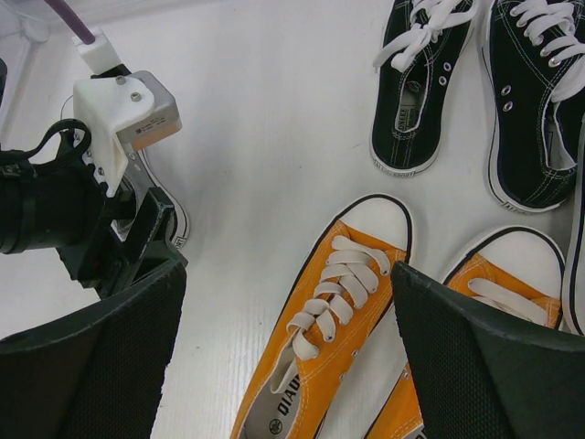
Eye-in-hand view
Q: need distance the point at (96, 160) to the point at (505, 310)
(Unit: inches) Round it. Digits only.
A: 11
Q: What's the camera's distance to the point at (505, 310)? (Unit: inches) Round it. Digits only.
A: 10
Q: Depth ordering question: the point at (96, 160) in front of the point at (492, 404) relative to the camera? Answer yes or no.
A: No.
